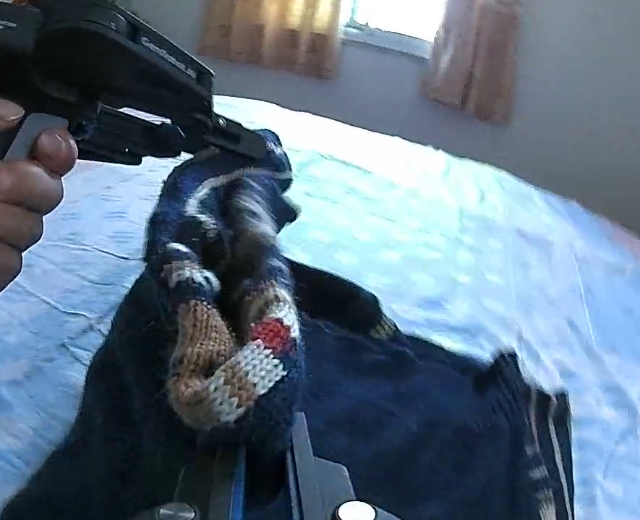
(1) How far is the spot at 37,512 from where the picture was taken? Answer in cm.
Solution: The depth is 14.7 cm.
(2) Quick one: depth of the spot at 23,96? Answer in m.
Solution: I'd estimate 0.126 m.
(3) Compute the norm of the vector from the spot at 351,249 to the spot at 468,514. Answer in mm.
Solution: About 331 mm apart.
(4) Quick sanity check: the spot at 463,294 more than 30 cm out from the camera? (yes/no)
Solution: yes
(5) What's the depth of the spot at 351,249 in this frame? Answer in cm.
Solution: Depth: 49.7 cm.
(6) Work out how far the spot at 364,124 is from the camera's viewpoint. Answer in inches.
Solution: It's 80.6 in away.
